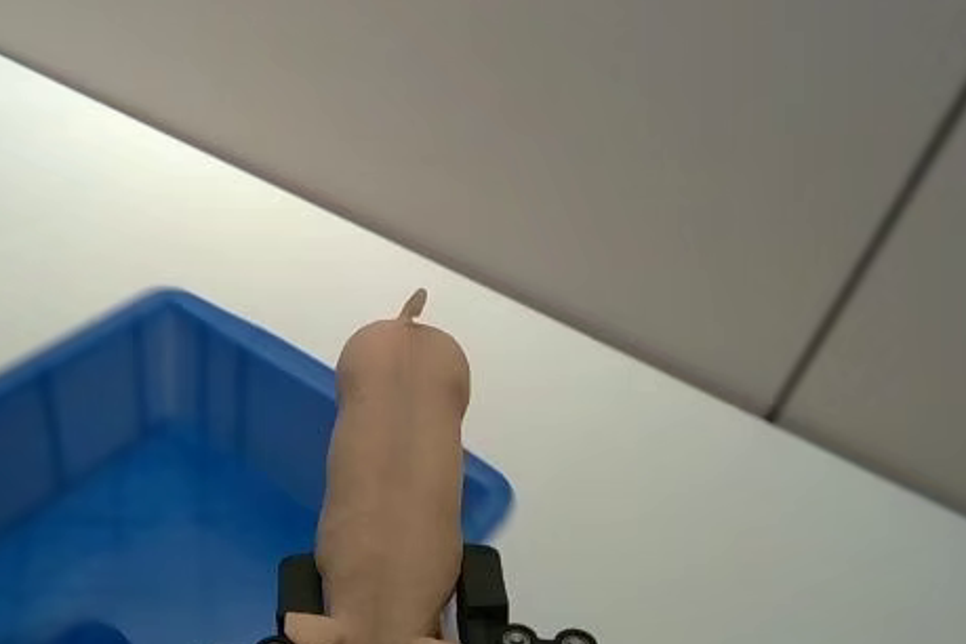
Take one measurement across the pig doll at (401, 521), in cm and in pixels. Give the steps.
Physical size: about 2.8 cm
Endpoints: (320, 517), (459, 525)
Apparent size = sqrt((459 - 320)^2 + (525 - 517)^2) = 139 px
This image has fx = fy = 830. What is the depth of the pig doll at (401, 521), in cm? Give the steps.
Distance = focal length * physical size / apparent size = 830 * 2.8 / 139 = 16.7 cm
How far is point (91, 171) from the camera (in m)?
0.555
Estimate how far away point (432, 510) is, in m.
0.163
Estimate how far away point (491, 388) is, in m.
0.445
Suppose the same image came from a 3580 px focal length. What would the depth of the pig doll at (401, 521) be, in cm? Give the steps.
Distance = focal length * physical size / apparent size = 3580 * 2.8 / 139 = 72.1 cm
